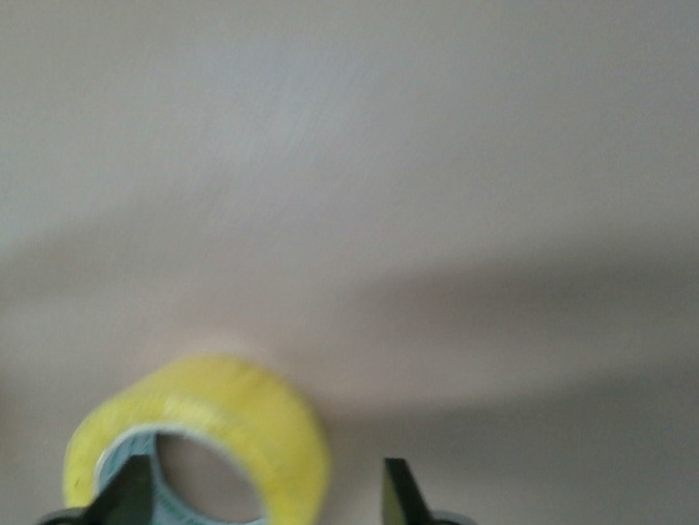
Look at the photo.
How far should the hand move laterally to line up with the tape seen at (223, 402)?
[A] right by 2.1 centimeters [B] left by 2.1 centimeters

[B] left by 2.1 centimeters

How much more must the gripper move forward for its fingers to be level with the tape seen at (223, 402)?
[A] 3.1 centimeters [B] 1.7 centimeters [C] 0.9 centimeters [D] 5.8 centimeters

[A] 3.1 centimeters

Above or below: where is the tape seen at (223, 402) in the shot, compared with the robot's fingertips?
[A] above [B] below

[A] above

